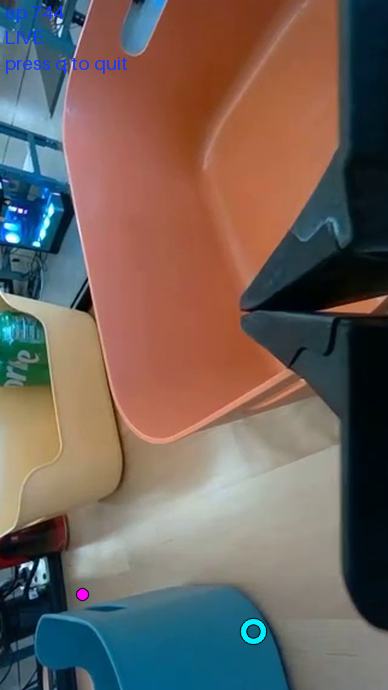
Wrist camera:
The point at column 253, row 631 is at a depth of 10.2 in.
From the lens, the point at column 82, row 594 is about 21.8 in away.
